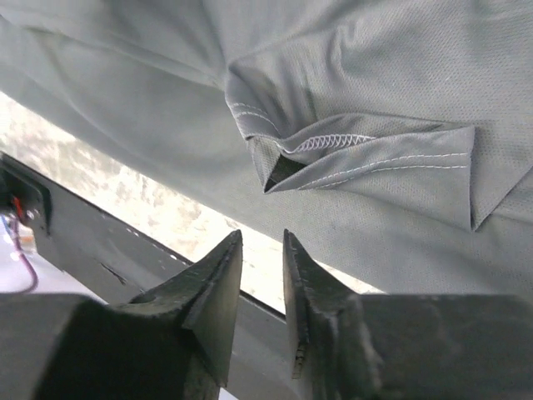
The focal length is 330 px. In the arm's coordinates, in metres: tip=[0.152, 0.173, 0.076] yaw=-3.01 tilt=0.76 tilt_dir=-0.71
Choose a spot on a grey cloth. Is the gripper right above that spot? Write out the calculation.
Grey cloth: at (378, 116)
Going straight down, the gripper lands at: (324, 197)
Error right in the image ≈ 0.028 m
Error up in the image ≈ 0.051 m
Image right, in the arm's axes = (cos(yaw), sin(yaw)) = (cos(-3.01), sin(-3.01)) = (-0.991, -0.131)
Image up, in the arm's axes = (-sin(yaw), cos(yaw)) = (0.131, -0.991)
Move = error right · image right + error up · image up = 0.028 · (-0.991, -0.131) + 0.051 · (0.131, -0.991) = (-0.021, -0.054) m
Goal = tip + move = (0.152, 0.173) + (-0.021, -0.054) = (0.131, 0.119) m
Distance to move = √((-0.021)² + (-0.054)²) = 0.058 m
Lined up (within 0.02 m)? 0.058 ≥ 0.02, so no
